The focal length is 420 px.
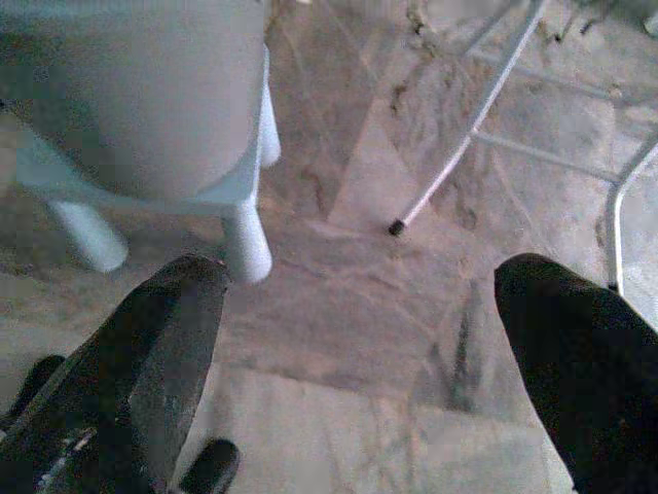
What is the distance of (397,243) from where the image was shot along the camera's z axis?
88.2 centimetres

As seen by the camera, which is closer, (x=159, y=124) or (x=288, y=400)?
(x=159, y=124)

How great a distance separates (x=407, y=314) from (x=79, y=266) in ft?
2.067

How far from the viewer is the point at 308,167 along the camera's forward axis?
35.89 inches

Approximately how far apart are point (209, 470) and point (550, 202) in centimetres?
91.4

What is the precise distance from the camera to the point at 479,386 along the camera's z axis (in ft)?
2.647

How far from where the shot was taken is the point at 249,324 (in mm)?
770

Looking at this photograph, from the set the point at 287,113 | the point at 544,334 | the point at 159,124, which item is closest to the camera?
the point at 544,334

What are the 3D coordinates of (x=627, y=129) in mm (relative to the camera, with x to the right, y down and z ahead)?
(798, -307, 1114)

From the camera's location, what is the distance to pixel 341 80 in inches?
39.77

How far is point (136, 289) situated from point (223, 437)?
717 millimetres

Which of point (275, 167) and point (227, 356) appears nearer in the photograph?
point (227, 356)

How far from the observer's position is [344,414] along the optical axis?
0.745 metres

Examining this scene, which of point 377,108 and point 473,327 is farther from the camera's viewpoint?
point 377,108

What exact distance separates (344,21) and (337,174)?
466 mm

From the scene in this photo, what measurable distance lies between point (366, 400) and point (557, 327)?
740 millimetres

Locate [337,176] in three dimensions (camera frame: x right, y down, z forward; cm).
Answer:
(1.1, -14.6, 91.5)

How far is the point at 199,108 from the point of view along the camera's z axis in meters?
0.370

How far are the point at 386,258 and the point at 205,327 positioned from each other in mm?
791

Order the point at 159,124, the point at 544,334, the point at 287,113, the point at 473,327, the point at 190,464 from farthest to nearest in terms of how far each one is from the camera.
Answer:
the point at 287,113 > the point at 473,327 > the point at 190,464 > the point at 159,124 > the point at 544,334

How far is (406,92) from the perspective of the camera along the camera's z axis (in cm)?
103.0

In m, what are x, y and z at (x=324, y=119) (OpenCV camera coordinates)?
(-0.019, -0.286, 0.962)

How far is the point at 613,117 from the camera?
112.0cm
